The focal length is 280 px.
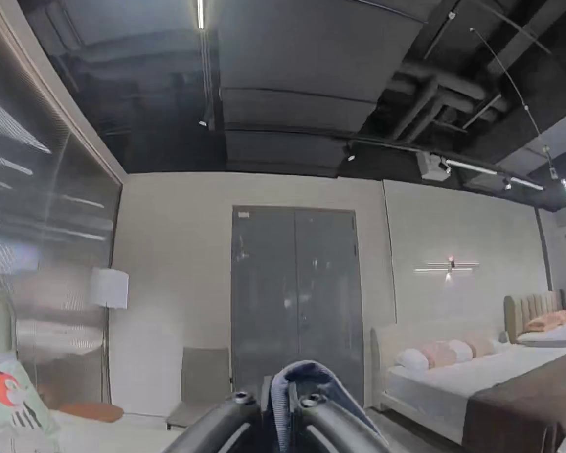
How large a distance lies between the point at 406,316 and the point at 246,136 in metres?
2.67

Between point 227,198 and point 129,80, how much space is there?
1.97 m

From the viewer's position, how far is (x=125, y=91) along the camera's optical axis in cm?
298.7

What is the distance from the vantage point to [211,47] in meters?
1.64

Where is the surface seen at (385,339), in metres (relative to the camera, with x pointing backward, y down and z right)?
(-2.661, 1.178, 1.101)

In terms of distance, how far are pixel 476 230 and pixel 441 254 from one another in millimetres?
885

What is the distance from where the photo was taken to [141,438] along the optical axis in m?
0.91

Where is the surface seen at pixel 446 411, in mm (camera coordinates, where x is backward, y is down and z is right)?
(-1435, 1264, 1168)

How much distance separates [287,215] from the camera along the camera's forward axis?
318.1cm

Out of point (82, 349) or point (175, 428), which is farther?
point (82, 349)

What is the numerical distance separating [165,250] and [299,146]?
1.81 m

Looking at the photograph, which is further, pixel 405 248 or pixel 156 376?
pixel 405 248

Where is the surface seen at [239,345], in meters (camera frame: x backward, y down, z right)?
(-2.645, 1.208, -0.448)

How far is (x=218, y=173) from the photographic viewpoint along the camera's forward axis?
3.24 metres

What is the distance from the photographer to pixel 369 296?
2998mm

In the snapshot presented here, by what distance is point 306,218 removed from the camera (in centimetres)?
319.9

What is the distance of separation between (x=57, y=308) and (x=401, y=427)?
10.271 feet

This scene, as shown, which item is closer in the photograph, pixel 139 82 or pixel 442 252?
pixel 139 82

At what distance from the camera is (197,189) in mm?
3145

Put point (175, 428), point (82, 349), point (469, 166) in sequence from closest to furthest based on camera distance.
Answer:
point (175, 428) → point (82, 349) → point (469, 166)

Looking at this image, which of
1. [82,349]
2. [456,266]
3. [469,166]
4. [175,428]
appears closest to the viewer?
[175,428]

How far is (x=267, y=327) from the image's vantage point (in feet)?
9.01

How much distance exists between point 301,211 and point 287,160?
0.61 metres
